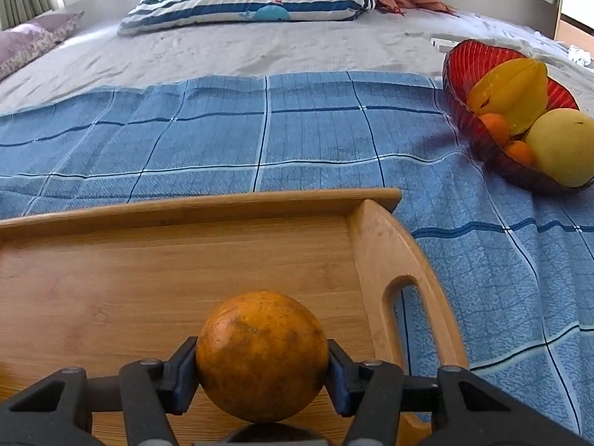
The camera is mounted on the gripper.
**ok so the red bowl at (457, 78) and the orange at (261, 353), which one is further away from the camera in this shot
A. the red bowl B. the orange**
A

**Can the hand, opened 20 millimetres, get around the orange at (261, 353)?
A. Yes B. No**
B

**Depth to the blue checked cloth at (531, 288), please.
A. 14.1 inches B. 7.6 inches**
B

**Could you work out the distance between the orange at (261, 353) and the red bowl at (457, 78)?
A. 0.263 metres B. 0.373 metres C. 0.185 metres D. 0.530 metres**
B

